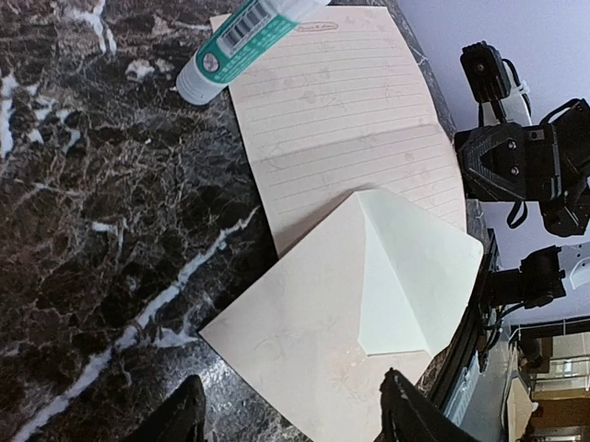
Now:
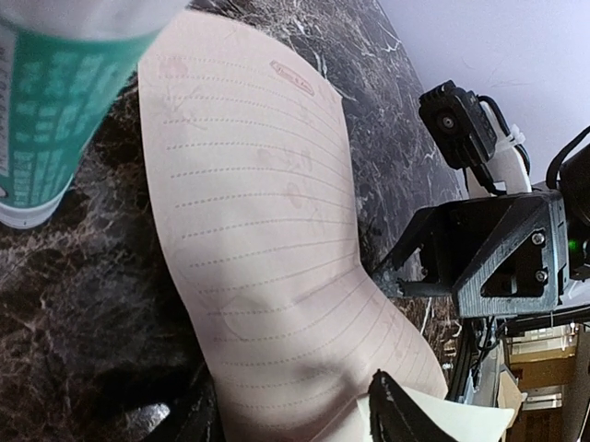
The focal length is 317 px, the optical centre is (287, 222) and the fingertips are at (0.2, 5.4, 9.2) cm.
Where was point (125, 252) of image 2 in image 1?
[226, 131]
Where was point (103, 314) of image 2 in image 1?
[210, 156]
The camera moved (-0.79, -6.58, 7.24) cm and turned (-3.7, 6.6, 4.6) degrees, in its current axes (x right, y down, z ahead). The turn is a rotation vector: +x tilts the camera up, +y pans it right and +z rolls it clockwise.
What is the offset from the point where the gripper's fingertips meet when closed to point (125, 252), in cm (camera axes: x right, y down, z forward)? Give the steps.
Match in image 1: (226, 131)
Lens distortion: noticeable, but triangulation still works here
Corrected for the turn = (226, 131) rotated by (3.7, -6.6, -4.6) degrees = (177, 112)
Parallax in y = 112 - 252 = -140 px
Pixels from centre = 112 - 222 = -110 px
Depth = (focal length × move down - pixels from centre × move ahead) / parallax = (317 × (-6.58) - (-110) × 7.24) / (-140) = (-2085.86 - (-796.4)) / (-140) = -1289.46 / (-140) = 9.2 cm
Right of the camera ≈ -5.2 cm
Down from the camera ≈ 1.0 cm
From the fingertips = (right, down, depth) - fingertips = (-5.2, 1.0, 9.2) - (0.2, 5.4, 9.2) = (-5.4, -4.4, 0.0) cm
Between the fingers? no
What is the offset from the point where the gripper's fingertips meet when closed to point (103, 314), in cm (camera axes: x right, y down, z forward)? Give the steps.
Match in image 1: (210, 156)
Lens distortion: too large to triangulate
Depth ≈ 7.7 cm
Right of the camera ≈ -5.2 cm
Down from the camera ≈ 2.6 cm
From the fingertips = (right, down, depth) - fingertips = (-5.2, 2.6, 7.7) - (0.2, 5.4, 9.2) = (-5.4, -2.8, -1.5) cm
Between the fingers? no
